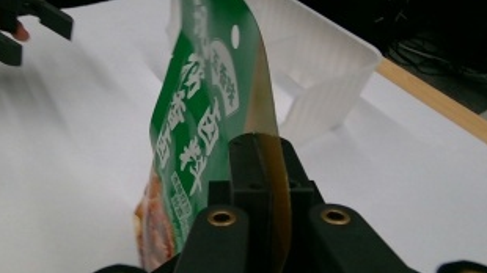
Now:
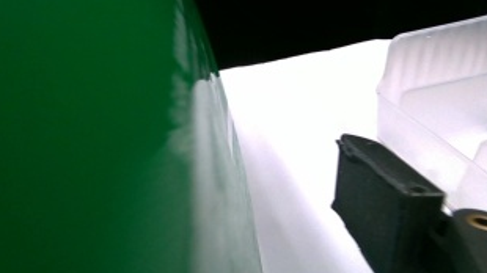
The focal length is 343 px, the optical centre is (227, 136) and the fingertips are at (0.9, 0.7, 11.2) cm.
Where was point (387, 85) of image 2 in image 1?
[173, 26]
